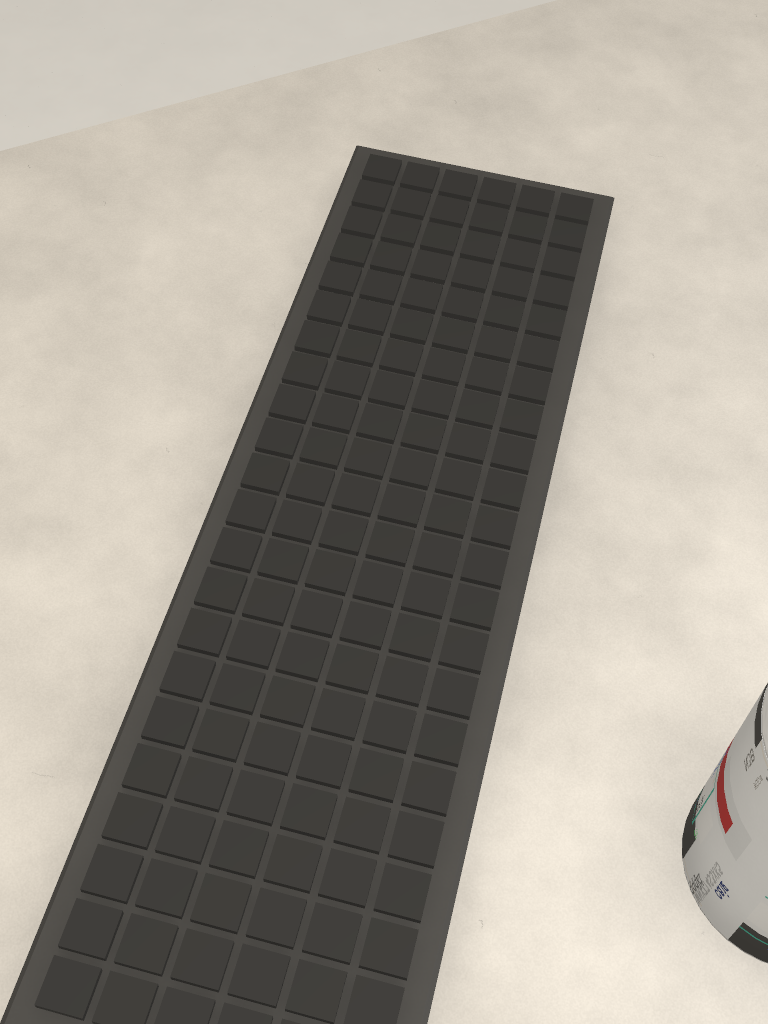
the spot at (188, 858) camera distance: 437 mm
the spot at (418, 208) camera distance: 619 mm
the keyboard at (337, 628) camera distance: 492 mm
the spot at (270, 550) camera distance: 507 mm
the spot at (223, 677) camera distance: 476 mm
